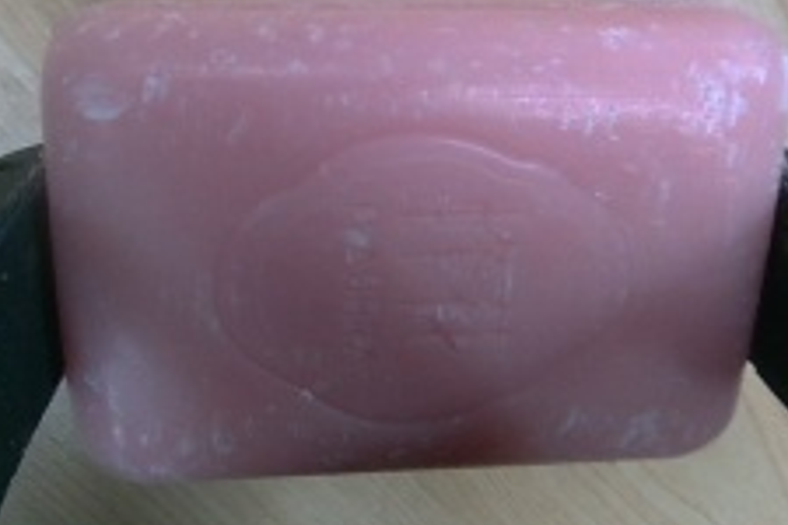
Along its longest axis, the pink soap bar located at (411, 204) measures 0.069 metres.
